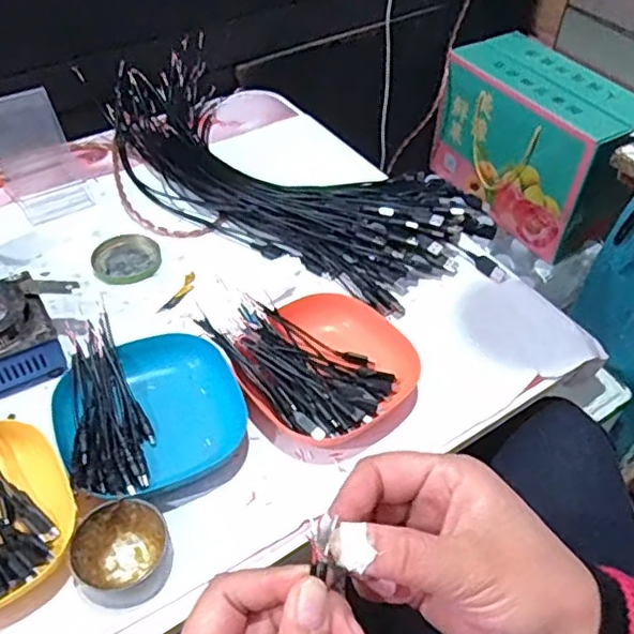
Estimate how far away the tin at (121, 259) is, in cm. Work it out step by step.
Endpoints: (90, 259), (161, 259)
Actual span ≈ 7.1 cm
Span in pixels = 161 − 90 = 71 px
Focal length ≈ 650 px
Distance = focal length × actual span / span in pixels = 650 × 7.1 / 71 = 65.0 cm
